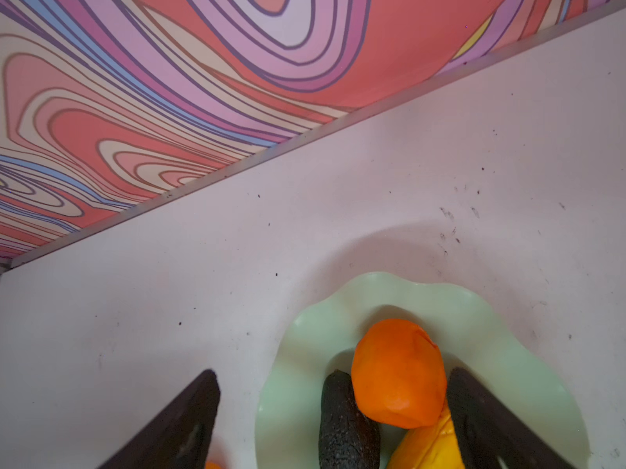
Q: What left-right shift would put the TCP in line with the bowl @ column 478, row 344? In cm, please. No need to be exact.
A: 12 cm right.
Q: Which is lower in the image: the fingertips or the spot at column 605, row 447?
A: The spot at column 605, row 447.
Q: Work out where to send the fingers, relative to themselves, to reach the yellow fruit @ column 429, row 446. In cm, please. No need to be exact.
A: 7 cm right / 13 cm down / 4 cm forward.
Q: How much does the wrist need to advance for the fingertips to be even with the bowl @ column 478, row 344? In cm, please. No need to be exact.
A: 8 cm.
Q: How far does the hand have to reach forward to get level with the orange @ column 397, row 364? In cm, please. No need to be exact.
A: 7 cm.
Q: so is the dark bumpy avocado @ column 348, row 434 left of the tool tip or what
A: No.
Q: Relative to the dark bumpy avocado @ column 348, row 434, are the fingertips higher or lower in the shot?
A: Higher.
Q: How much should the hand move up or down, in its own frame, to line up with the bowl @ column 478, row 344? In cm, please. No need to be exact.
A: 8 cm down.
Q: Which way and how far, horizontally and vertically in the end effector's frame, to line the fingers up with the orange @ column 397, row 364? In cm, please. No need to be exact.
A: 5 cm right / 8 cm down.
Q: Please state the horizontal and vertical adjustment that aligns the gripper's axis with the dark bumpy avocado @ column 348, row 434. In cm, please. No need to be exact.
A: 2 cm right / 14 cm down.
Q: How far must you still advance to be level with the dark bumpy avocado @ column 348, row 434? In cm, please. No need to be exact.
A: 6 cm.
